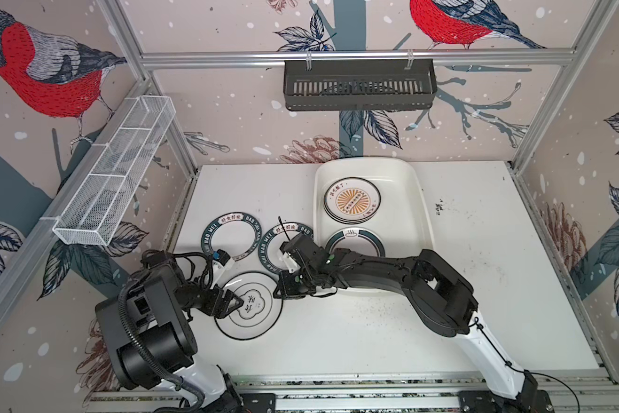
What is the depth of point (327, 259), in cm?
74.5
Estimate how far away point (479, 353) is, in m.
0.599
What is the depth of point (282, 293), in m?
0.820
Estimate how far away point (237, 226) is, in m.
1.073
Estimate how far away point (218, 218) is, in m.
1.072
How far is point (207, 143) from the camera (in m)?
1.216
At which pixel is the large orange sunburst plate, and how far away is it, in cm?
(348, 201), 110.3 cm
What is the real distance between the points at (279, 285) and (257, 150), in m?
0.546
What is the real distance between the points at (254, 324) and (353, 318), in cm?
25.2
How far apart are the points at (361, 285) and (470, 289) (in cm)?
20.2
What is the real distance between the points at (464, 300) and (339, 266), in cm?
25.2
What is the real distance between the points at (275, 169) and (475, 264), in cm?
74.3
